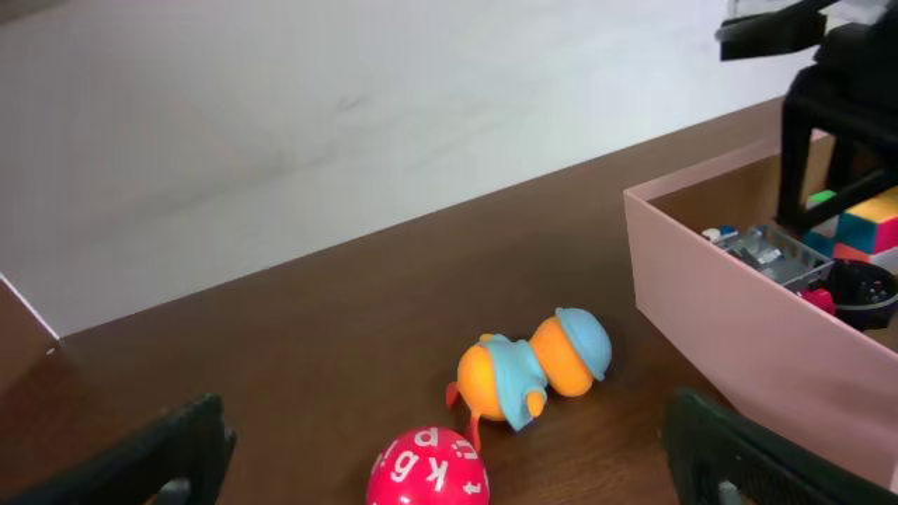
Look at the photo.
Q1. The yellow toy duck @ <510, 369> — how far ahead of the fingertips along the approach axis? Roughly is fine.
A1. 15 centimetres

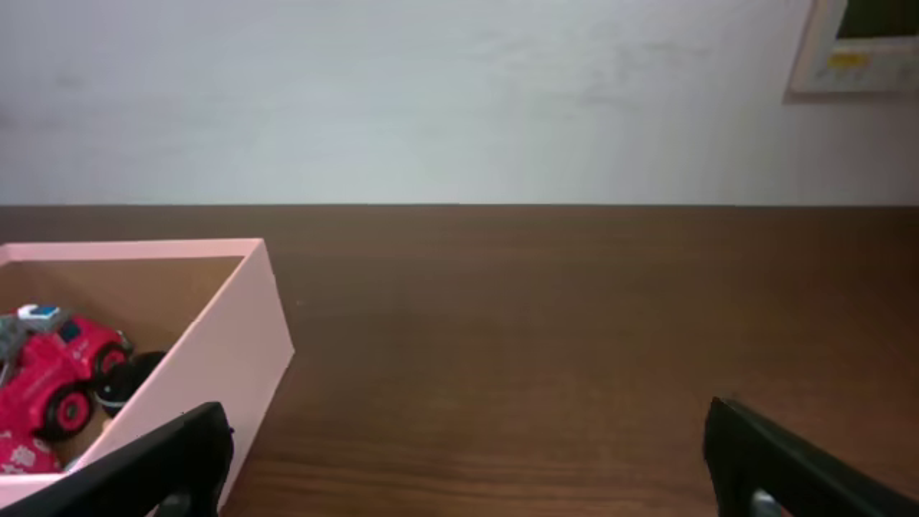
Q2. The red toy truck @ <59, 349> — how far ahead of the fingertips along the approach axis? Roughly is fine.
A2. 18 centimetres

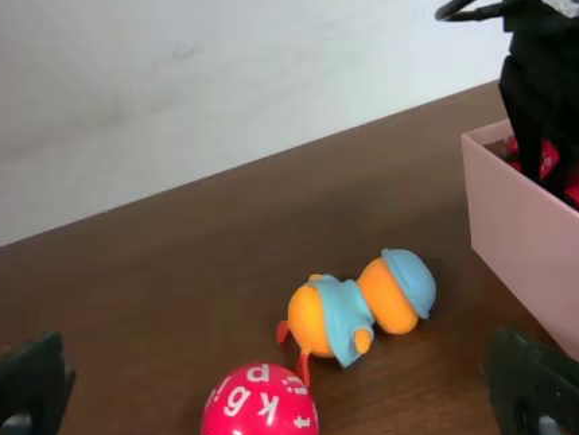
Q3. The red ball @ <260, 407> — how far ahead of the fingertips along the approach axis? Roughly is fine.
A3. 7 centimetres

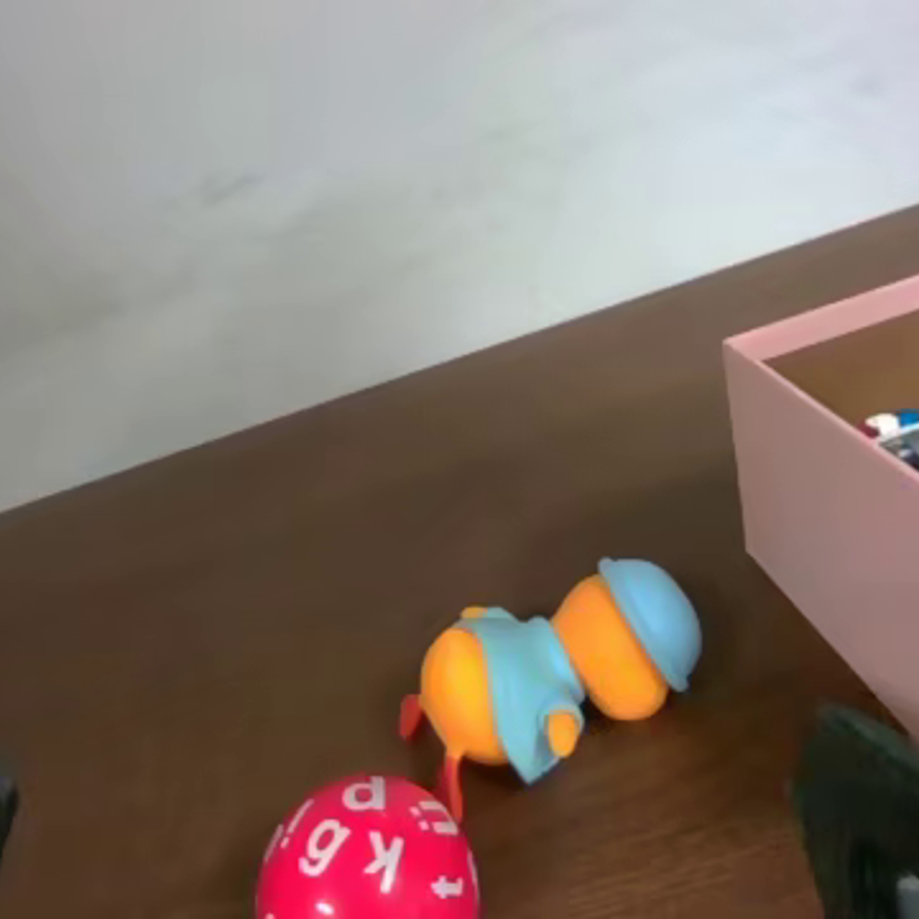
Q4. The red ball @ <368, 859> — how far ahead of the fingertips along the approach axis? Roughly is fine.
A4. 7 centimetres

